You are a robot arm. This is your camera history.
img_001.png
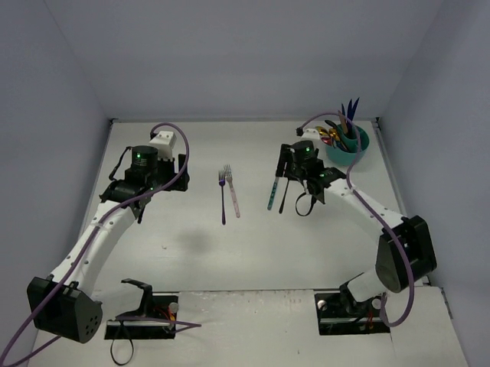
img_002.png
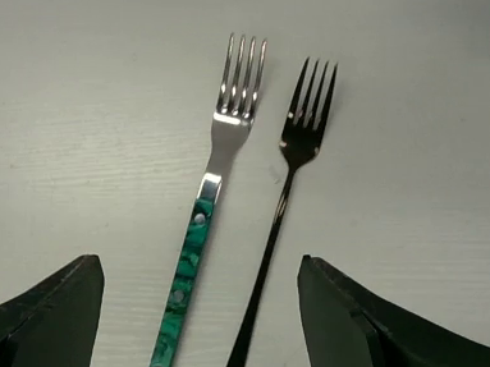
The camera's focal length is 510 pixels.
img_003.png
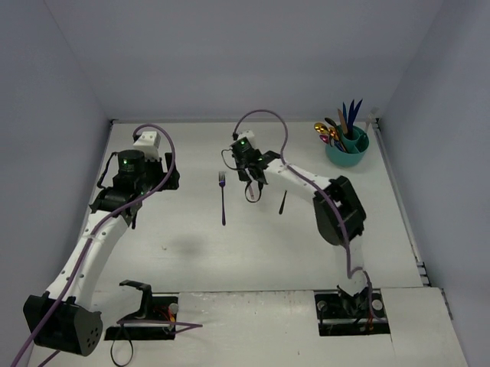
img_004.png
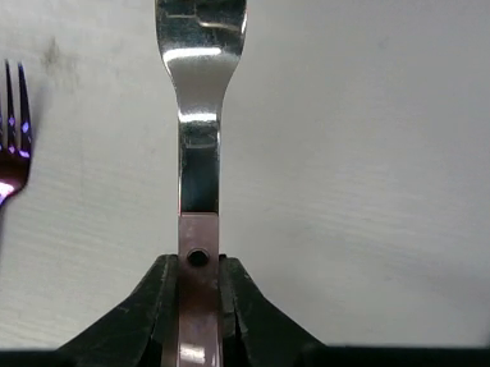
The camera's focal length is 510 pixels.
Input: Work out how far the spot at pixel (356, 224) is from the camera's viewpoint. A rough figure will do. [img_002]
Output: Maybe 29 cm.
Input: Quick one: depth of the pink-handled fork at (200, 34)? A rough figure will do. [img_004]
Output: Depth: 13 cm.
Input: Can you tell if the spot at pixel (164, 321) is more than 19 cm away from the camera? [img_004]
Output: no
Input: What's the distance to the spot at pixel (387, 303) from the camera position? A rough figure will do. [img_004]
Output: That's 22 cm.
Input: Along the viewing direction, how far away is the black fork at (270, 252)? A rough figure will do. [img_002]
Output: Looks like 29 cm.
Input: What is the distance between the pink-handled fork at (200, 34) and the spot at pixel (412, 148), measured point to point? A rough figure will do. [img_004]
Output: My estimate is 12 cm.
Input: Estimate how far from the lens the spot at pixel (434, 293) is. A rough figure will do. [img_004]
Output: It's about 22 cm away.
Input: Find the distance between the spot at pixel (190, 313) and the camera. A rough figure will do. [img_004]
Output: Roughly 14 cm.
